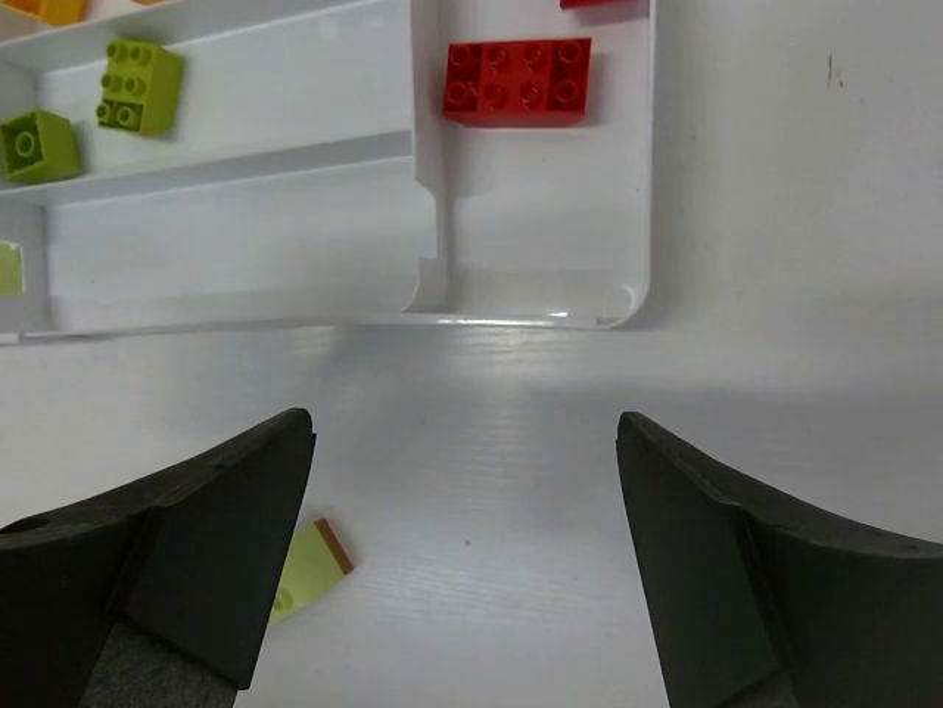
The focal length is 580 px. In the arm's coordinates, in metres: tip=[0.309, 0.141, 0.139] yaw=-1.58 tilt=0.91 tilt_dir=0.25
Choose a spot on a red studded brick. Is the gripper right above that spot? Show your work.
Red studded brick: at (519, 80)
Going straight down, the gripper lands at: (556, 391)
Gap right in the image ~ -0.012 m
Gap up in the image ~ 0.134 m
Image right, in the arm's axes = (cos(yaw), sin(yaw)) = (cos(-1.58), sin(-1.58)) = (-0.009, -1.000)
Image up, in the arm's axes = (-sin(yaw), cos(yaw)) = (1.000, -0.009)
Move = gap right * image right + gap up * image up = -0.012 * (-0.009, -1.000) + 0.134 * (1.000, -0.009) = (0.134, 0.011) m
New position = tip + move = (0.309, 0.141) + (0.134, 0.011) = (0.443, 0.152) m
Length of the move = sqrt(0.134**2 + 0.011**2) = 0.134 m
Lined up (within 0.02 m)? 0.134 >= 0.02, so no
